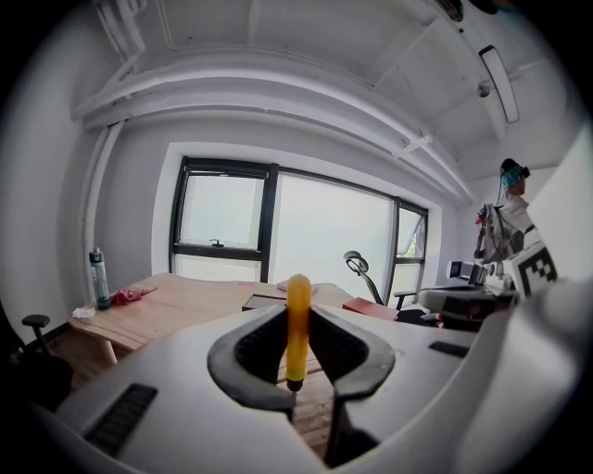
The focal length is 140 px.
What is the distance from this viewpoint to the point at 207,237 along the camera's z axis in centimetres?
124.5

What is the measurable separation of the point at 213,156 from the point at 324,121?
1057 millimetres

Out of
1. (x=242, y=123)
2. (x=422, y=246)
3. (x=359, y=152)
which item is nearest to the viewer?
(x=242, y=123)

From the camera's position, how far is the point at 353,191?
161.6 cm

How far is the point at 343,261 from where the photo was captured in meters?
1.605

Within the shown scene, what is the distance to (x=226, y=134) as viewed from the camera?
92.4 cm

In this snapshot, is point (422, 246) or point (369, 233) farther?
point (422, 246)

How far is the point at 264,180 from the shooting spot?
1296 millimetres

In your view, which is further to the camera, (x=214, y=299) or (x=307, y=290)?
(x=214, y=299)

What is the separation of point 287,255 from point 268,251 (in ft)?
0.777

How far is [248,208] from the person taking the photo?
133.0 centimetres

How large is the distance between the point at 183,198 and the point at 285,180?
105.3 cm

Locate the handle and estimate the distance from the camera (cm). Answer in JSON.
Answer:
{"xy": [298, 324], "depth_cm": 9.7}

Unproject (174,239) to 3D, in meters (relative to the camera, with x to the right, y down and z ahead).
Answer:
(-1.149, 0.022, 1.092)

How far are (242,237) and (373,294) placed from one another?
1216 mm

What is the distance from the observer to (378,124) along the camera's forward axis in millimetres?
872

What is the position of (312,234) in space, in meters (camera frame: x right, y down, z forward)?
(0.187, -0.025, 1.501)

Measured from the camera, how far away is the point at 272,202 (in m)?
1.286
